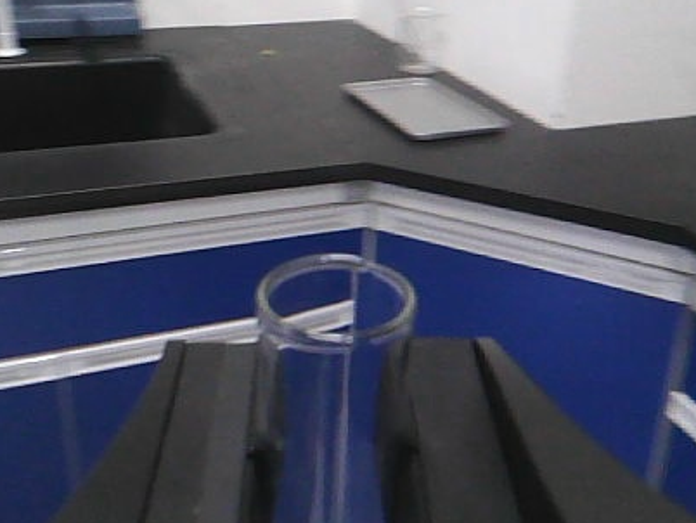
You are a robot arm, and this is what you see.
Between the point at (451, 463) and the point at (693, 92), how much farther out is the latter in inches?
44 inches
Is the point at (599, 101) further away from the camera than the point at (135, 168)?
Yes
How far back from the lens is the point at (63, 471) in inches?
43 inches
